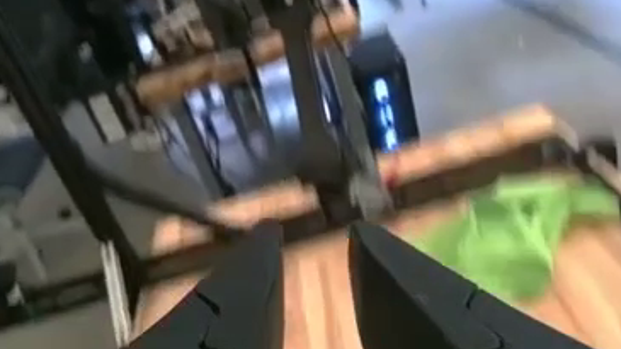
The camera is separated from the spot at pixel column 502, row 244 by 75.8 cm.
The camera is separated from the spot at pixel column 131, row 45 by 214.8 cm.
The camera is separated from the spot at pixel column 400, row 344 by 8.3 cm.
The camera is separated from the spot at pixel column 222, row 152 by 265.7 cm.
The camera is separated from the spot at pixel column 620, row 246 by 73.7 cm.
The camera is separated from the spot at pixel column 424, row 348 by 7.5 cm.
